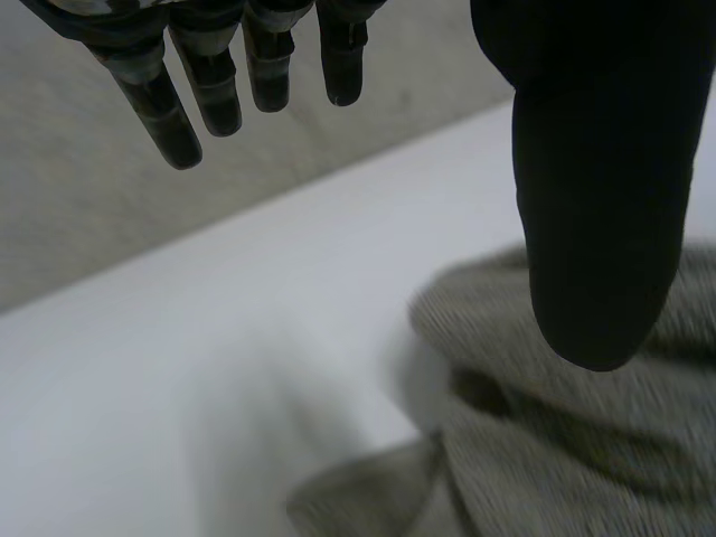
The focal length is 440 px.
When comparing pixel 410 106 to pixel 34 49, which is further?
pixel 410 106

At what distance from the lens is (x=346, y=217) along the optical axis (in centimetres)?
58.0

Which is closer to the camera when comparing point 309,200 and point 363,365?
point 363,365

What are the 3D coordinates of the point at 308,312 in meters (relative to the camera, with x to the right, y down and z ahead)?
(-0.053, 0.042, 0.456)

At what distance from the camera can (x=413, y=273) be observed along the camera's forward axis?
46.1 cm

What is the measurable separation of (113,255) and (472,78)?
0.660m

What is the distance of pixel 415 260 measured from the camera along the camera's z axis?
0.478m

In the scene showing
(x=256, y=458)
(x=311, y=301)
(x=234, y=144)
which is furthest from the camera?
(x=234, y=144)

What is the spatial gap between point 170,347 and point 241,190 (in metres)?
0.296

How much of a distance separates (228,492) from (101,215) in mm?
436

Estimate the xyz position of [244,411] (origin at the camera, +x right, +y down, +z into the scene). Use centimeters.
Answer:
(-9.9, 12.0, 37.9)

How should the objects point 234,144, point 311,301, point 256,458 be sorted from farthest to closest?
point 234,144 > point 311,301 > point 256,458

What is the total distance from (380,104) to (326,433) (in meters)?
0.550

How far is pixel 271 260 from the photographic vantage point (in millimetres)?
542

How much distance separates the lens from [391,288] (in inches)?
17.88

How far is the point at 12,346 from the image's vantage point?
0.501 m

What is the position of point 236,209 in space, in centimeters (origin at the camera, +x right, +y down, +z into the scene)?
(-18.7, -9.5, 66.9)

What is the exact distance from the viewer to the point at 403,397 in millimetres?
362

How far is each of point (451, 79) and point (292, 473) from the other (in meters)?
0.687

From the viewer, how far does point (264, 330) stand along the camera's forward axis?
1.469 feet

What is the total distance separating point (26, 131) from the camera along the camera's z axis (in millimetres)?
516

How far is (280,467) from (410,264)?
0.783 feet

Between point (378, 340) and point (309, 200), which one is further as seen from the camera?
point (309, 200)
